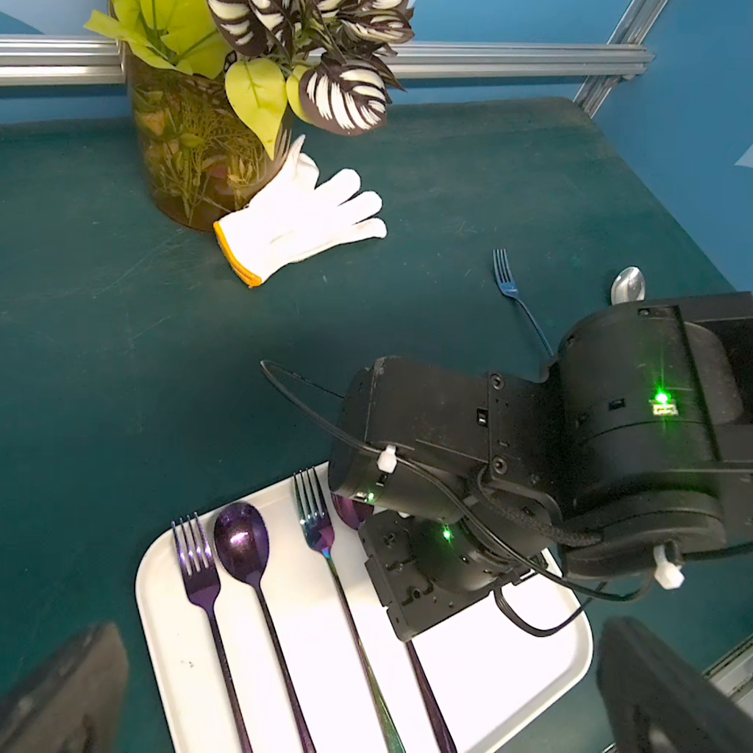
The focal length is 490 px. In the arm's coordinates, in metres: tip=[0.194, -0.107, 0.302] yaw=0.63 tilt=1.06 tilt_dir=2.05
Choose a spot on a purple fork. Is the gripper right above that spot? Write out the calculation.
Purple fork: at (191, 543)
Spot straight below the gripper: (254, 670)
Gap right in the image ≈ -0.054 m
Gap up in the image ≈ 0.072 m
Image right, in the arm's axes = (cos(yaw), sin(yaw)) = (cos(0.63), sin(0.63)) = (0.808, 0.589)
Image up, in the arm's axes = (-sin(yaw), cos(yaw)) = (-0.589, 0.808)
Move = gap right × image right + gap up × image up = -0.054 × (0.808, 0.589) + 0.072 × (-0.589, 0.808) = (-0.086, 0.026) m
Goal = tip + move = (0.194, -0.107) + (-0.086, 0.026) = (0.108, -0.081) m
Length of the move = √((-0.086)² + 0.026²) = 0.090 m
Lined up (within 0.02 m)? 0.090 ≥ 0.02, so no
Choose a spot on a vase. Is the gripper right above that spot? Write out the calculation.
Vase: at (206, 159)
Spot straight below the gripper: (254, 670)
Gap right in the image ≈ -0.089 m
Gap up in the image ≈ 0.362 m
Image right, in the arm's axes = (cos(yaw), sin(yaw)) = (cos(0.63), sin(0.63)) = (0.808, 0.589)
Image up, in the arm's axes = (-sin(yaw), cos(yaw)) = (-0.589, 0.808)
Move = gap right × image right + gap up × image up = -0.089 × (0.808, 0.589) + 0.362 × (-0.589, 0.808) = (-0.285, 0.240) m
Goal = tip + move = (0.194, -0.107) + (-0.285, 0.240) = (-0.091, 0.133) m
Length of the move = √((-0.285)² + 0.240²) = 0.373 m
Lined up (within 0.02 m)? 0.373 ≥ 0.02, so no
